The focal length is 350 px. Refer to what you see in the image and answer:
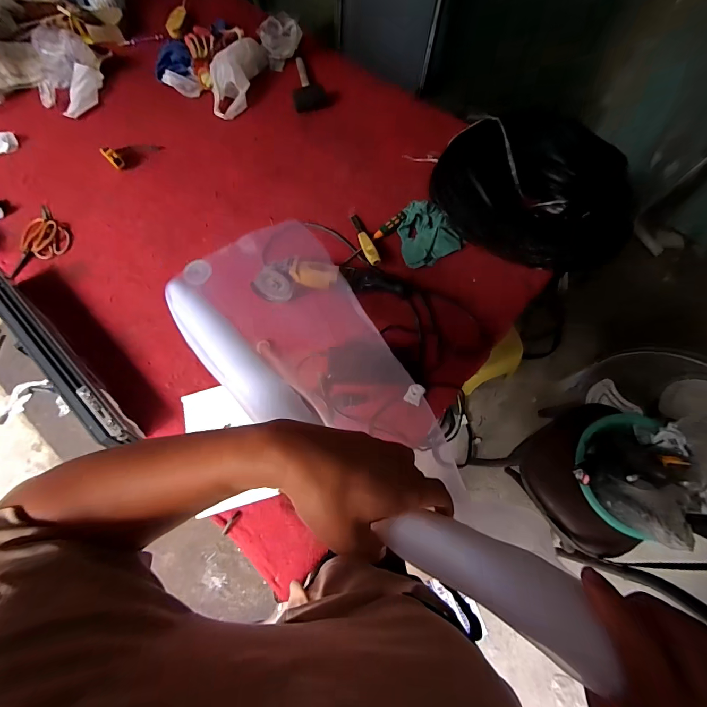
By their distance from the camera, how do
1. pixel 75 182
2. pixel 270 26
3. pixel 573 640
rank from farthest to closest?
pixel 270 26, pixel 75 182, pixel 573 640

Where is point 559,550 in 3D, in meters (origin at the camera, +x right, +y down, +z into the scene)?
(0.642, 0.614, 1.102)

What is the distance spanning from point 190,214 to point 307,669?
1034 millimetres

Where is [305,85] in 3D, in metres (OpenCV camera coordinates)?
(-0.153, -0.855, 1.101)

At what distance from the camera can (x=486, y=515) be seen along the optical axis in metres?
1.412

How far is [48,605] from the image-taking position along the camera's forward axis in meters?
0.218

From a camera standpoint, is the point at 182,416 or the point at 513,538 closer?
the point at 182,416

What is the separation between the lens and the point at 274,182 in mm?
1002

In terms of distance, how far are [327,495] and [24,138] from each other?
1.528m

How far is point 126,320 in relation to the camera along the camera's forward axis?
0.853 metres

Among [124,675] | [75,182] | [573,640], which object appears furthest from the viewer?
[75,182]

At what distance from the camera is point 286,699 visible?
22.1cm

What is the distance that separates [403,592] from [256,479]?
15.14 inches

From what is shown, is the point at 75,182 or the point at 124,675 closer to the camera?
the point at 124,675

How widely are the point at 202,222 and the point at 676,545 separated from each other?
4.674 ft

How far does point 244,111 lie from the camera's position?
109.0 centimetres

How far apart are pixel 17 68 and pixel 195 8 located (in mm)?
649

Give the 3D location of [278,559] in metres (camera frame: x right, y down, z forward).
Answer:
(-0.147, 0.400, 0.685)

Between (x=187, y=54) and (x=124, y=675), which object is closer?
(x=124, y=675)

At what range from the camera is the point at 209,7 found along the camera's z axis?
1.312m

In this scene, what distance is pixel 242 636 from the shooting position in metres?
0.273

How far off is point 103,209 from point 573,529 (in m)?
1.612

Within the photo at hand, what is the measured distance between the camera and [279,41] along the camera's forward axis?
110.7 cm
